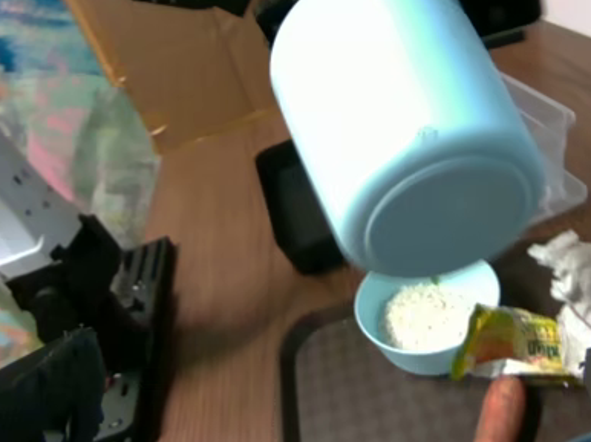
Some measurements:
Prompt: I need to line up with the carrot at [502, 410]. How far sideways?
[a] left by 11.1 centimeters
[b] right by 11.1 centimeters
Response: b

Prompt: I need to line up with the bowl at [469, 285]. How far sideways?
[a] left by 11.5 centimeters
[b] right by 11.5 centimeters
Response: b

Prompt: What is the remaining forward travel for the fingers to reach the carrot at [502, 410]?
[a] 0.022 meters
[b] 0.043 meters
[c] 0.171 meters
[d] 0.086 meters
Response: c

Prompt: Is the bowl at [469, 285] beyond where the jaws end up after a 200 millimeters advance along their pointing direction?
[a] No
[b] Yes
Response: b

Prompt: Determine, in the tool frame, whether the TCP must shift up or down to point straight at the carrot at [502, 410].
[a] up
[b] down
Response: b

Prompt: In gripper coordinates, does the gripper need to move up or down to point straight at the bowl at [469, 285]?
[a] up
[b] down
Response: b

